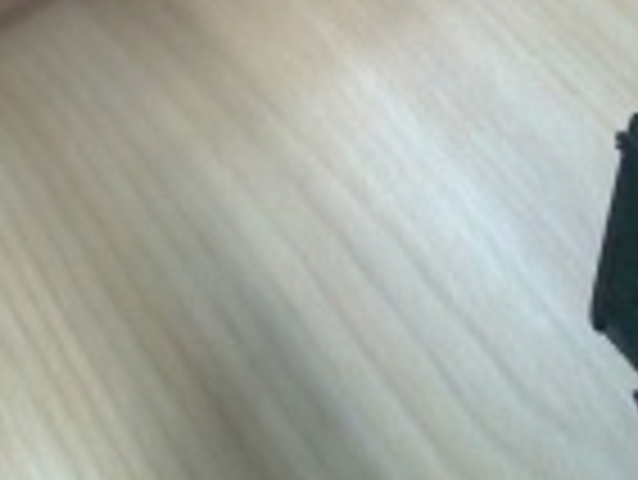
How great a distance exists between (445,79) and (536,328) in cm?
5.9

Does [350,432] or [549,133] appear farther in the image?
[549,133]

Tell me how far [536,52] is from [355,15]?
4.1 centimetres

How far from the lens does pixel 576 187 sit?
21.1cm

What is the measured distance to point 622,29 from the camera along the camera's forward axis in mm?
229

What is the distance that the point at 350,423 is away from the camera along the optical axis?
191 millimetres

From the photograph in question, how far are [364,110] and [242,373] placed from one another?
0.214 ft

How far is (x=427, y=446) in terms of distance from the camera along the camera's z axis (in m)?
0.189

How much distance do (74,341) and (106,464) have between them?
2.6 centimetres

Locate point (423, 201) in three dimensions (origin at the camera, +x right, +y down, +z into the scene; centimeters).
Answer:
(2.0, -0.8, 21.1)

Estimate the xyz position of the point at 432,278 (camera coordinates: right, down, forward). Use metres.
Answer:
(0.021, 0.007, 0.203)

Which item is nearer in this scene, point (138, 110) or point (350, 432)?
point (350, 432)

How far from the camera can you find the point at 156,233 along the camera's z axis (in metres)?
0.210

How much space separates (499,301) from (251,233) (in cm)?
5.0

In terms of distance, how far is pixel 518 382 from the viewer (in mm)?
194

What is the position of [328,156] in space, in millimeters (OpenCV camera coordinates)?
(1, -18, 217)

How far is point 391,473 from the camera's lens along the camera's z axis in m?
0.187

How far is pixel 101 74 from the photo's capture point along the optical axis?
230 millimetres

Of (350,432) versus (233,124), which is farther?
(233,124)

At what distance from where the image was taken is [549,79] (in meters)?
0.223

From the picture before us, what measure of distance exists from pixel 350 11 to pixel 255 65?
0.087 ft
